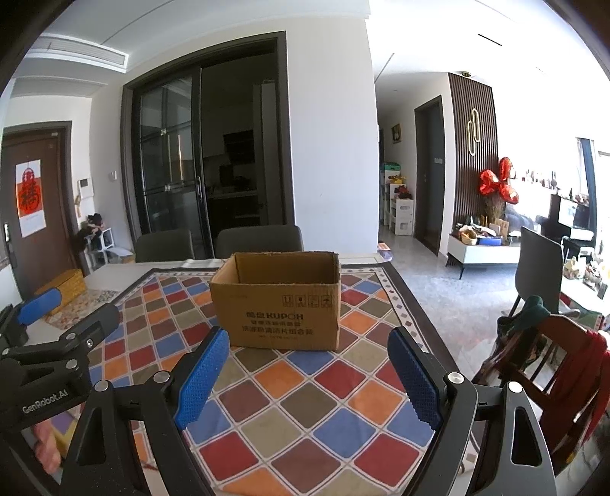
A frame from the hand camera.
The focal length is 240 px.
please estimate depth for the surface at <196, 230>
A. 1.29 metres
B. 1.84 metres

B

please estimate depth for the surface at <244, 149>
A. 0.95 metres
B. 1.83 metres

B

please estimate depth for the surface at <316, 125>
A. 0.31 metres
B. 0.65 metres
C. 1.38 metres
D. 2.94 metres

C

please estimate depth for the surface at <149, 299>
A. 0.34 metres
B. 0.63 metres

B

please estimate depth for the surface at <206, 214>
A. 0.17 metres
B. 1.76 metres
C. 0.37 metres
D. 0.80 metres

B

please estimate depth for the surface at <162, 235>
A. 1.04 metres
B. 1.99 metres

A

Estimate the true distance between the surface at <149, 299> and the surface at <244, 149>.
A. 1.64 metres
B. 1.12 metres

A

what's the real distance the surface at <332, 236> to the surface at <206, 214>
A. 1.02 metres
B. 2.21 metres

A

